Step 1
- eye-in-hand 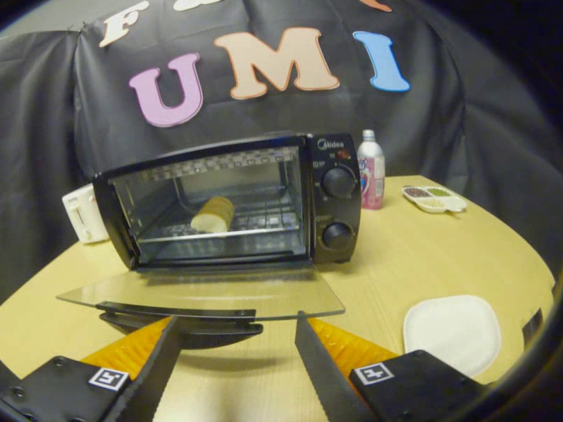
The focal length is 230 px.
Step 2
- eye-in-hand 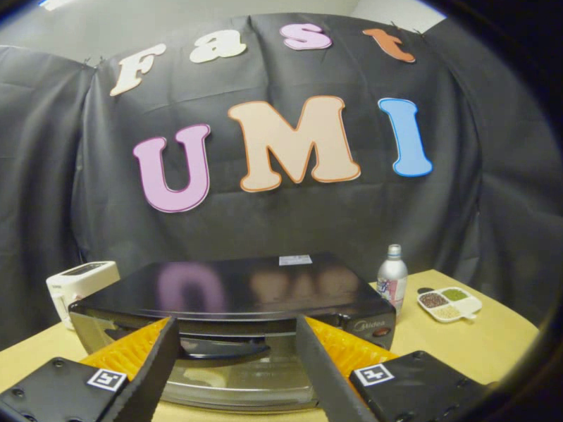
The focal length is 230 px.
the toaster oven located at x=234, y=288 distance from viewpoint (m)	0.227
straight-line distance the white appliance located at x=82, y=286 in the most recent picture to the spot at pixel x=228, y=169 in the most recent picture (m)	0.520
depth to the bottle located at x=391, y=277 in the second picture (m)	0.374
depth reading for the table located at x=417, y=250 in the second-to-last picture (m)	0.338
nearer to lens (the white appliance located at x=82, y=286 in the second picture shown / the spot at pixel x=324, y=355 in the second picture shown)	spot at pixel x=324, y=355 in the second picture shown
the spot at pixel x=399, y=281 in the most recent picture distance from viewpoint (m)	0.371
